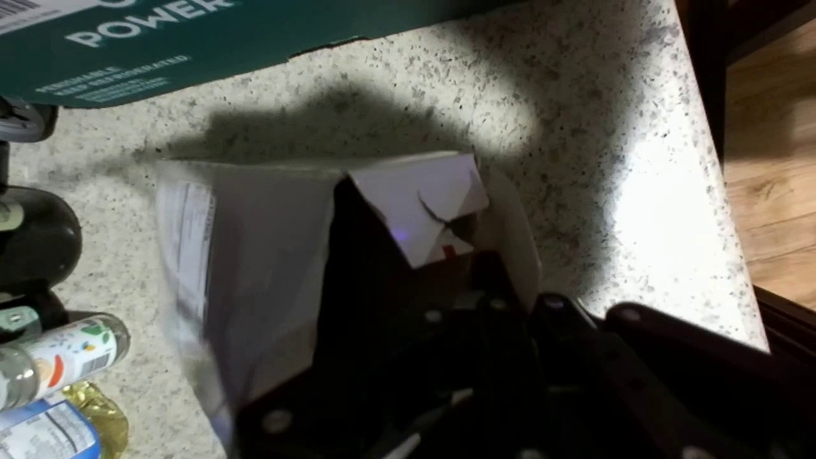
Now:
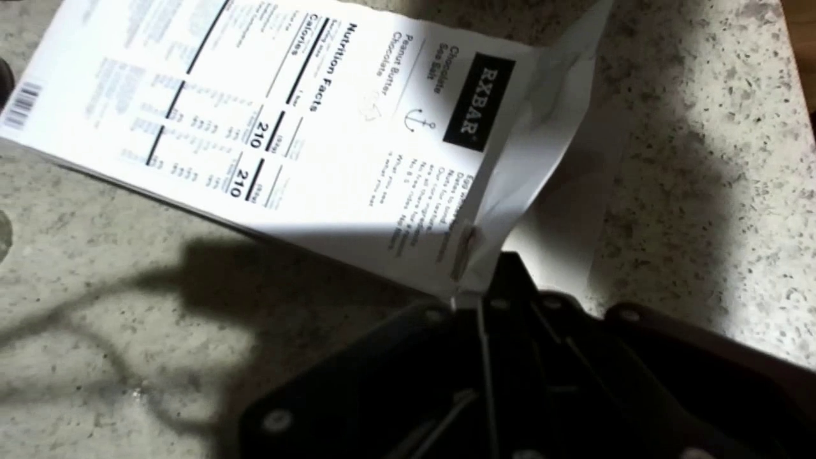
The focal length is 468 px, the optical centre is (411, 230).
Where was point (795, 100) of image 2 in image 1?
[694, 111]
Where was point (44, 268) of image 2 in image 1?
[163, 345]
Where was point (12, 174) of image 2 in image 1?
[109, 281]
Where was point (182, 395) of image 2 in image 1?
hidden
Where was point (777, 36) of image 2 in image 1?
[675, 56]
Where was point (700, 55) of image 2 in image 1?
[614, 86]
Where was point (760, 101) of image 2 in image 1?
[665, 119]
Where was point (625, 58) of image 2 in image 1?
[554, 101]
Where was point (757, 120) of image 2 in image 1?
[664, 135]
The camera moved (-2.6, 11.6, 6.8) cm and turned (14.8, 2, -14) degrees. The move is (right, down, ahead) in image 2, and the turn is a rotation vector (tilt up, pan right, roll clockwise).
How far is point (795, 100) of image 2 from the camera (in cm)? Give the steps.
Same point in image 1: (694, 111)
Lens distortion: small
With the camera's turn undone = (694, 111) rotated by (-14.8, -2, 14) degrees = (674, 301)
Disparity in y = 301 - 100 = 201 px
Pixels from centre = 301 - 230 = 71 px
Depth = (focal length · move down - pixels from centre · move ahead) / disparity = (468 · 11.6 - 71 · 6.8) / 201 = (5428.8 - 482.8) / 201 = 4946 / 201 = 24.6 cm
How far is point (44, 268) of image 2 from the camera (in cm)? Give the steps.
Same point in image 1: (163, 345)
Lens distortion: small
With the camera's turn undone = (163, 345) rotated by (-14.8, -2, 14) degrees = (80, 412)
Disparity in y = 412 - 268 = 144 px
Pixels from centre = 412 - 230 = 182 px
Depth = (focal length · move down - pixels from centre · move ahead) / disparity = (468 · 11.6 - 182 · 6.8) / 144 = (5428.8 - 1237.6) / 144 = 4191.2 / 144 = 29.1 cm
